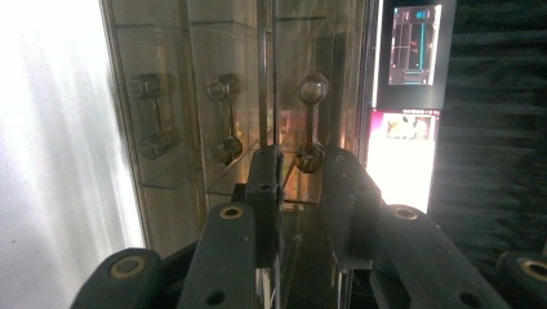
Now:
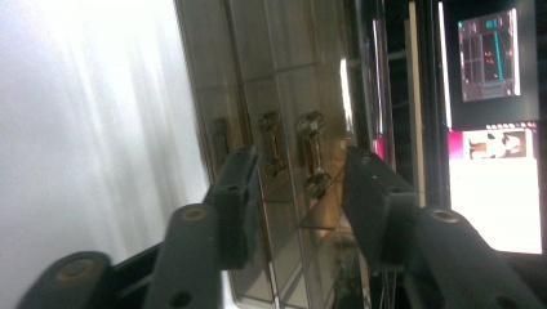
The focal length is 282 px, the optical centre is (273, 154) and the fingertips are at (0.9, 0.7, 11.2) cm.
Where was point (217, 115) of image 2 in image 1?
[145, 67]
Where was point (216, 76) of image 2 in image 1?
[147, 12]
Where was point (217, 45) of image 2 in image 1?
out of view
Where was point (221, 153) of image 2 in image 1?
[149, 124]
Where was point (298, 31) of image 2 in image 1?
out of view
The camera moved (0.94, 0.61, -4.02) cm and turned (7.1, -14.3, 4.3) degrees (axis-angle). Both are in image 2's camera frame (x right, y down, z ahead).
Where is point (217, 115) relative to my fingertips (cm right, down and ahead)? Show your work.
In image 1: (145, 67)
Lens distortion: small
With the camera's turn undone = (145, 67) rotated by (-7.1, 14.3, -4.3) degrees = (221, 115)
Disparity in x = 221 - 217 = 4 px, too small to triangulate
Estimated depth: about 17.0 cm
Right of the camera = (x - centre x) * depth / focal length = (217 - 273) * 17.0 / 282 = -3.4 cm
Down from the camera = (y - centre y) * depth / focal length = (115 - 154) * 17.0 / 282 = -2.4 cm
From the fingertips = (right, down, depth) - fingertips = (-3.4, -2.4, 17.0) - (0.9, 0.7, 11.2) = (-4.3, -3.1, 5.8) cm
Would the fingertips close on that exact spot? no
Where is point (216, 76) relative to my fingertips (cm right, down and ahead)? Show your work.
In image 1: (147, 12)
Lens distortion: small, but the point shifts too little to triangulate reliably
Estimated depth: about 16.4 cm
Right of the camera = (x - centre x) * depth / focal length = (216 - 273) * 16.4 / 282 = -3.3 cm
Down from the camera = (y - centre y) * depth / focal length = (76 - 154) * 16.4 / 282 = -4.5 cm
From the fingertips = (right, down, depth) - fingertips = (-3.3, -4.5, 16.4) - (0.9, 0.7, 11.2) = (-4.2, -5.2, 5.2) cm
Would the fingertips close on that exact spot? no
